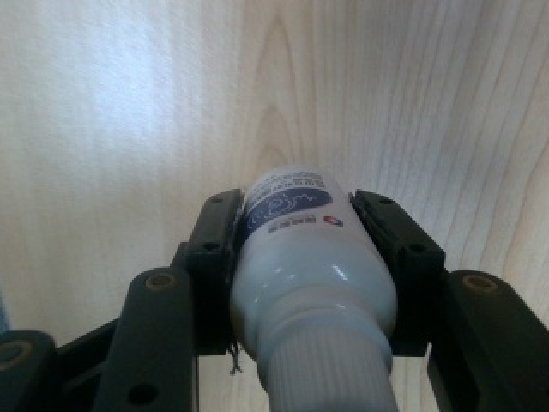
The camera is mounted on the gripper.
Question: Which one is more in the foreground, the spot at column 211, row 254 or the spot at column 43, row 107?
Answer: the spot at column 211, row 254

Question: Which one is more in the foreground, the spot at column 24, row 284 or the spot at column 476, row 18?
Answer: the spot at column 476, row 18

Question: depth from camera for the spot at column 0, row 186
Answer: 14.9cm

